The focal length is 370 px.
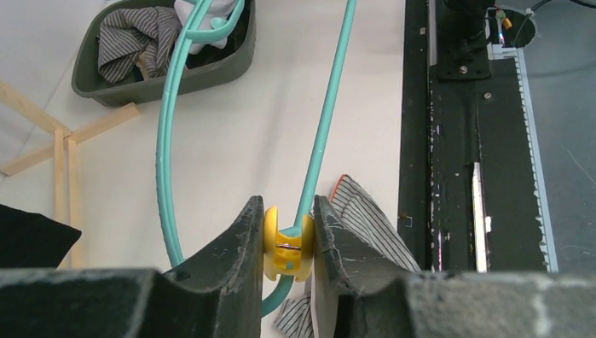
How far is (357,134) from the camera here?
535 millimetres

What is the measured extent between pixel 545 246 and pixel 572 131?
16.0 cm

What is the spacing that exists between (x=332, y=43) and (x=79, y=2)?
60.2 centimetres

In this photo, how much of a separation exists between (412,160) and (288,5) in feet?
1.33

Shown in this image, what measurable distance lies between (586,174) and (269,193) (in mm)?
393

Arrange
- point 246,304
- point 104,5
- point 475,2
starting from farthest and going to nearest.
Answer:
point 104,5 → point 475,2 → point 246,304

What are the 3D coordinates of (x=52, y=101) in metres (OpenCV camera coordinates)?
(-0.506, -0.138, 0.741)

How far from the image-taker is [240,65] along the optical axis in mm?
619

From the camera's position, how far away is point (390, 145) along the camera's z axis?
516mm

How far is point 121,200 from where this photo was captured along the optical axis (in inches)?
22.82

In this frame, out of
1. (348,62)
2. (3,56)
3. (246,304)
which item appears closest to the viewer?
(246,304)

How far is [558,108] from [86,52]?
805 mm

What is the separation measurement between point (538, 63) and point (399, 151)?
0.24 metres

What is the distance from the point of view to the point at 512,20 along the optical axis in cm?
56.1

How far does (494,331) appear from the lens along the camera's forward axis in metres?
0.03

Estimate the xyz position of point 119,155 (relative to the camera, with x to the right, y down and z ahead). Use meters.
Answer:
(-0.307, -0.023, 0.625)

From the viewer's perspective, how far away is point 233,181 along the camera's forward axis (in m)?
0.55

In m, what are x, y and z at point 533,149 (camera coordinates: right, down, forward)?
(0.297, -0.024, 0.462)

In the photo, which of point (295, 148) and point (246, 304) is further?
point (295, 148)

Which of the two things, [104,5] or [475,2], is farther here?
[104,5]

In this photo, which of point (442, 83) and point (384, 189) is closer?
point (384, 189)

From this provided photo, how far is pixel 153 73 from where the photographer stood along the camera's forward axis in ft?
2.10

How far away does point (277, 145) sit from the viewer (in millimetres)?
559
